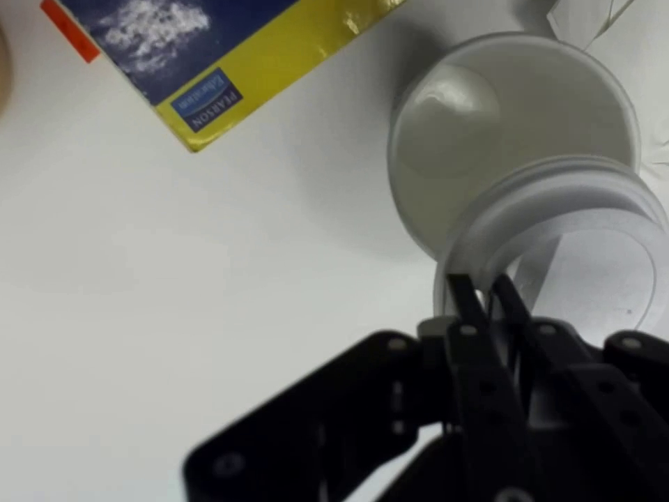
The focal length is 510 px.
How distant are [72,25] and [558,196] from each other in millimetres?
192

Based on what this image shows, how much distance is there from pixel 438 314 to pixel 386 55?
0.491 ft

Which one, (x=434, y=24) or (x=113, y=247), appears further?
(x=113, y=247)

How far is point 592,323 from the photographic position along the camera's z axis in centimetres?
17.1

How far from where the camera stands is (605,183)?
157 mm

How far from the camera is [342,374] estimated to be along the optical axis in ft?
0.36

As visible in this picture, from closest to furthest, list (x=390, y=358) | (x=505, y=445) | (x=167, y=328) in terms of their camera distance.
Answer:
(x=505, y=445) < (x=390, y=358) < (x=167, y=328)

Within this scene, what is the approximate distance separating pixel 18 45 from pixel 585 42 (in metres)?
0.27

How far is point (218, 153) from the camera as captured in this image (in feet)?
0.89

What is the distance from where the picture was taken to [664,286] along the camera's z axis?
6.58 inches

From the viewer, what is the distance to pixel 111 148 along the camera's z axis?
26.5cm

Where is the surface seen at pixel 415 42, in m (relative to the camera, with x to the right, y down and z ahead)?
(0.041, -0.106, 0.256)

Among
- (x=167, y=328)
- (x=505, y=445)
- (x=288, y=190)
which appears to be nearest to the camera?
(x=505, y=445)

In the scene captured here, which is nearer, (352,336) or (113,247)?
(113,247)

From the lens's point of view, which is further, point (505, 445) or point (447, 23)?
point (447, 23)

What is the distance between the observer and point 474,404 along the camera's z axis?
0.297 ft

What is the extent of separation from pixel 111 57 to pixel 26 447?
27.2 centimetres

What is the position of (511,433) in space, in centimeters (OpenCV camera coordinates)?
(2.9, 3.0, 8.2)

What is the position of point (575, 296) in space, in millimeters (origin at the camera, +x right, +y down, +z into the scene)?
(81, 15, 166)

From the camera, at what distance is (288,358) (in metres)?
0.34

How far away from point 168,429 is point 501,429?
0.32 metres

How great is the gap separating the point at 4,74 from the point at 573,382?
25.7 cm

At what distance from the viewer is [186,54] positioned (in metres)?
0.21
